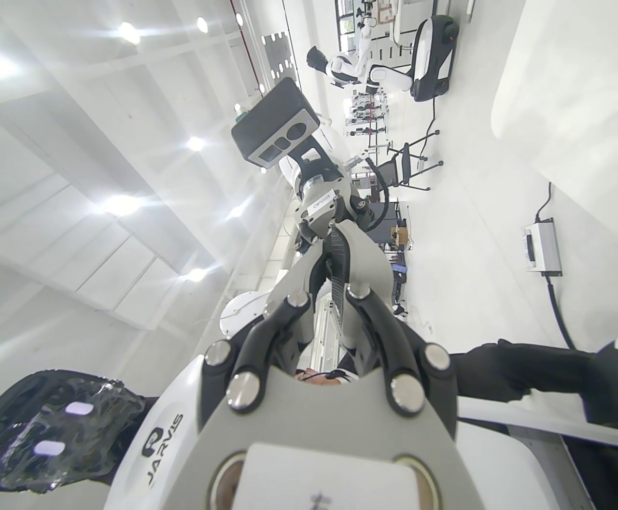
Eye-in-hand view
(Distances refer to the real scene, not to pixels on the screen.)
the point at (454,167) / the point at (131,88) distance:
16.9 feet
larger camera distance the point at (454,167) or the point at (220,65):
The point at (220,65)
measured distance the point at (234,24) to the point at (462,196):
22.0 feet
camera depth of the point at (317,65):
8.2 feet
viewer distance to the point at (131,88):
11.9 feet
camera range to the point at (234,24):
17.0 feet
